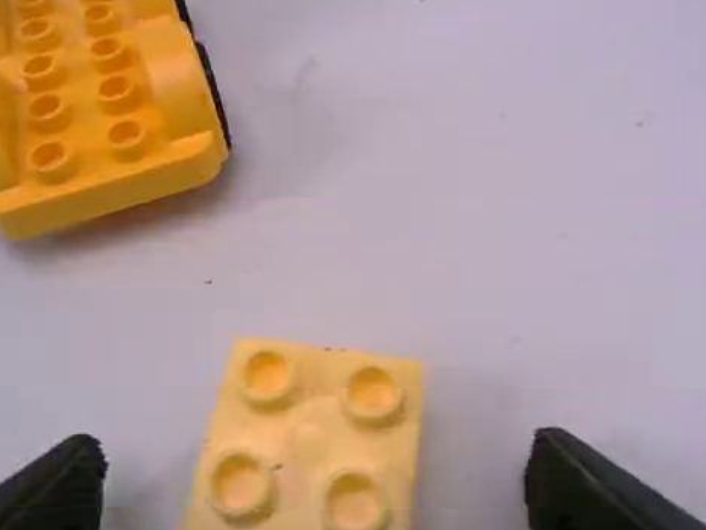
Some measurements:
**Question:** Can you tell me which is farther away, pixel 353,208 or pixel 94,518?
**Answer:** Pixel 353,208.

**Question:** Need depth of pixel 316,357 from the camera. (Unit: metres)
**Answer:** Around 0.093 m.

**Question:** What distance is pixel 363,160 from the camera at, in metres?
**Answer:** Around 0.149 m.

